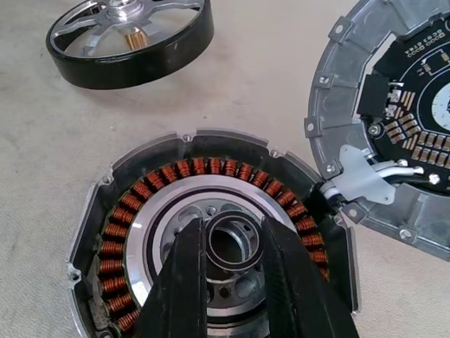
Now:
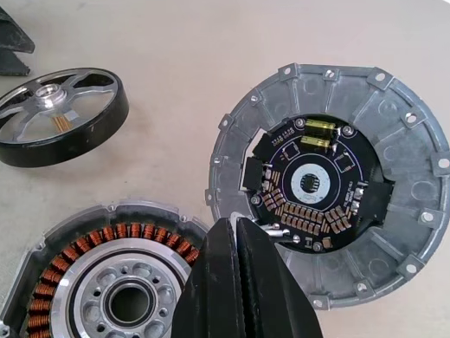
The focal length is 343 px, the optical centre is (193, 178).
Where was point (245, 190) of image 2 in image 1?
[360, 117]
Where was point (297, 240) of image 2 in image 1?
[435, 180]
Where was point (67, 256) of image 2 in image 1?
[139, 192]
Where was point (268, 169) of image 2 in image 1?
[397, 89]
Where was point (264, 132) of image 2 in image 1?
[394, 39]
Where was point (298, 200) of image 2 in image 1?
[441, 128]
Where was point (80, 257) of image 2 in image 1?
[154, 195]
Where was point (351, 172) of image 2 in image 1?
out of view
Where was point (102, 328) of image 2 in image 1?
hidden
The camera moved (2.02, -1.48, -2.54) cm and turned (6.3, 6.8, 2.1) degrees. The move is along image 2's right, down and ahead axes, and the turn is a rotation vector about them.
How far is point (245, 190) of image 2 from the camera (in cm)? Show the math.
Same point in image 1: (360, 117)
Lens distortion: small
Corrected for the turn = (360, 117) rotated by (-6.3, -6.8, -2.1) degrees = (309, 152)
Disparity in x = 309 - 245 = 64 px
Pixels from centre = 309 - 193 = 116 px
Depth = (focal length · move right - pixels from centre · move ahead) / disparity = (343 · 2.02 - 116 · (-2.54)) / 64 = (692.86 - (-294.64)) / 64 = 987.5 / 64 = 15.4 cm
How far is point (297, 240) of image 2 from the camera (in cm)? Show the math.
Same point in image 1: (435, 180)
Lens distortion: too large to triangulate
Depth ≈ 13.6 cm
